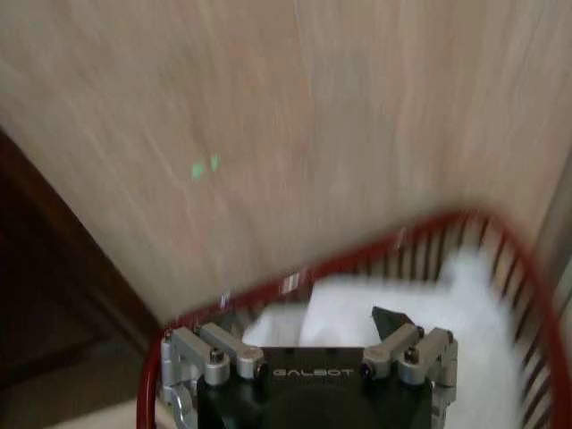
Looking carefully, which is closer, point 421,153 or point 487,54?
point 487,54

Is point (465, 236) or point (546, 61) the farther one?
point (465, 236)

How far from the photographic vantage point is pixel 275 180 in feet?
0.987

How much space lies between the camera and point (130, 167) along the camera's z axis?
278 millimetres

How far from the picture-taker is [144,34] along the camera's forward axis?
22.0 centimetres

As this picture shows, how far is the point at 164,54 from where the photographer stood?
0.230 m

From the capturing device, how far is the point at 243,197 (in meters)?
0.309

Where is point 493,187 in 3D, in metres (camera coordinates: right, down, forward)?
(0.235, -0.028, 0.331)

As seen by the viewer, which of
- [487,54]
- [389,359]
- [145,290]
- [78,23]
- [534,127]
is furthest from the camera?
[145,290]

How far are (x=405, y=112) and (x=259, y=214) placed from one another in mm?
167

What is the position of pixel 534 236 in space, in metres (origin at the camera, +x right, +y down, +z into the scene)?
(0.318, 0.016, 0.373)

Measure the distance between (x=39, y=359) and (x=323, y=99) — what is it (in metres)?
0.785

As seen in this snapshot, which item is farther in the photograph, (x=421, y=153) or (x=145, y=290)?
(x=145, y=290)

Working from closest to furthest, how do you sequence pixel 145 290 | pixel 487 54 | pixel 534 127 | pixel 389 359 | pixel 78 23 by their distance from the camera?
pixel 389 359
pixel 78 23
pixel 487 54
pixel 534 127
pixel 145 290

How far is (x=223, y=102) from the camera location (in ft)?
0.833

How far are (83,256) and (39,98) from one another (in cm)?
12.2

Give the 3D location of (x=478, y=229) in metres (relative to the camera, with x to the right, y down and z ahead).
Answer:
(0.219, 0.008, 0.333)

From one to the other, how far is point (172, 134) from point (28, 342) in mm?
628

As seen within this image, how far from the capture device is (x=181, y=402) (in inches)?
5.96

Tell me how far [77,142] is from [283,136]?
0.189 metres

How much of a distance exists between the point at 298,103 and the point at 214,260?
0.178 meters

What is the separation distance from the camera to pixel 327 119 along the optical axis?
27.0 centimetres

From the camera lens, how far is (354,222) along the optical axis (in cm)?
34.0
